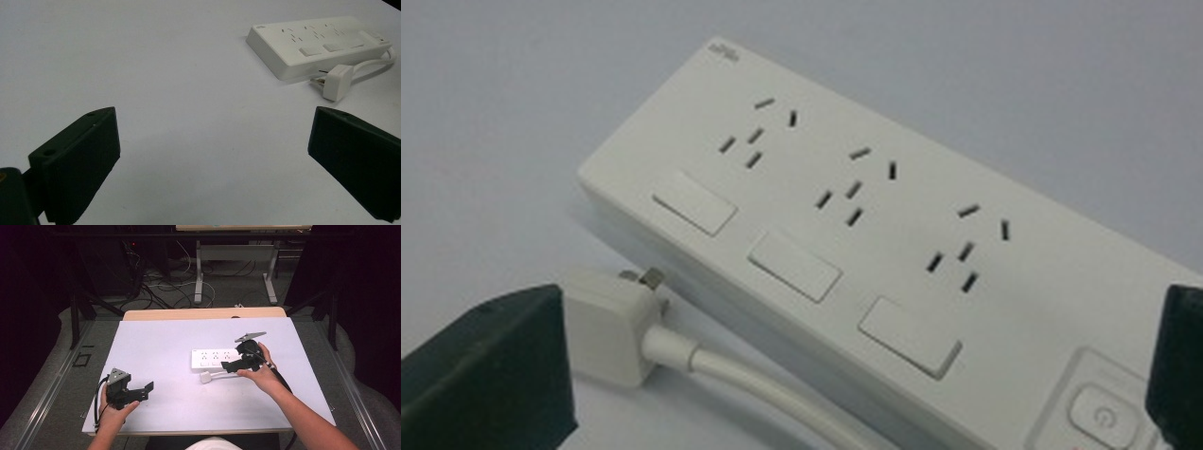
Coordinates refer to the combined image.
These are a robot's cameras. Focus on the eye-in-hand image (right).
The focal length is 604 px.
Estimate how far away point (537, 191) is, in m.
0.252
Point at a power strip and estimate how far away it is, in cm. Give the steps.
Pixel: (867, 268)
Endpoints: (833, 390), (953, 154)
Size in the image = √((953 - 833)² + (390 - 154)²) = 265 px
True size ≈ 9.3 cm
Depth = focal length · true size / size in the image = 604 · 9.3 / 265 = 21.2 cm
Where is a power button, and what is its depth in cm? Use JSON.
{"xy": [1098, 417], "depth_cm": 16.7}
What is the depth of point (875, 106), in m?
0.259
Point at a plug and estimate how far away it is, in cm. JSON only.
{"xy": [604, 327], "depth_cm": 18.8}
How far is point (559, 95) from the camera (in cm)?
27.7
